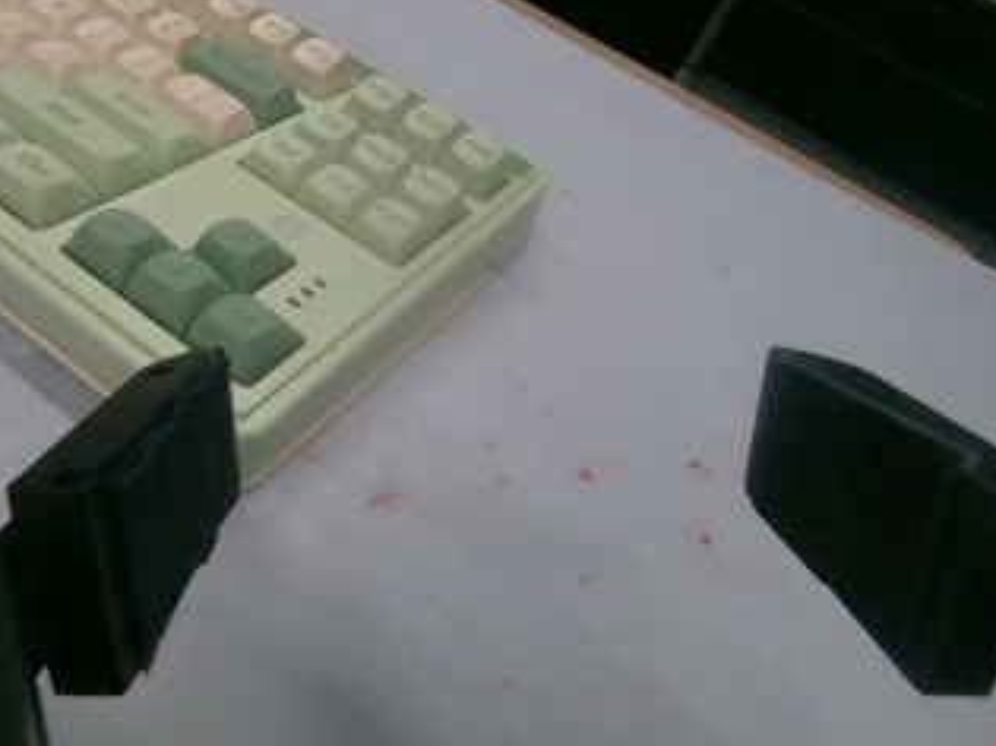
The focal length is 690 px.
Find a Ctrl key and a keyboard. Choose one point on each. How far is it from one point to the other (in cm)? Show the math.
Ctrl key: pixel (26, 181), depth ~ 15.8 cm
Keyboard: pixel (184, 184), depth ~ 18.2 cm
Difference across the image ~ 2.8 cm
Depth difference = 18.2 - 15.8 = 2.4 cm
Distance = sqrt(difference across the image**2 + depth difference**2) = sqrt(2.8**2 + 2.4**2) = 3.7 cm
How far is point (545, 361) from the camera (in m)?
0.217
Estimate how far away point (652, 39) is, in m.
1.607
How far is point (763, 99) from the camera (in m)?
1.519
